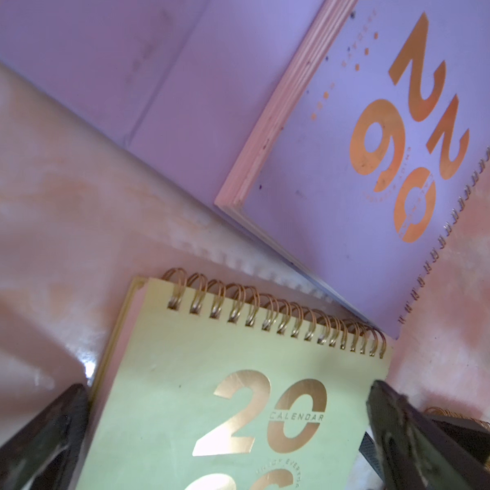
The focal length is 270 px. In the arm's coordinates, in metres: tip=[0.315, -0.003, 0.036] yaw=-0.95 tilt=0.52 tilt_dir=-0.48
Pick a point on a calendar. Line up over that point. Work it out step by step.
Calendar: pixel (218, 403)
Spot straight below the gripper: (211, 375)
Offset right in the picture ≈ 0.003 m
Offset up in the picture ≈ -0.012 m
Picture right, in the arm's axes = (cos(yaw), sin(yaw)) = (cos(-0.95), sin(-0.95)) = (0.582, -0.813)
Picture up, in the arm's axes = (-sin(yaw), cos(yaw)) = (0.813, 0.582)
Move = offset right * picture right + offset up * picture up = 0.003 * (0.582, -0.813) + (-0.012) * (0.813, 0.582) = (-0.008, -0.009) m
New position = tip + move = (0.315, -0.003) + (-0.008, -0.009) = (0.307, -0.012) m
Length of the move = sqrt((-0.008)^2 + (-0.009)^2) = 0.012 m
Lined up already (within 0.02 m)? 0.012 < 0.02, so yes
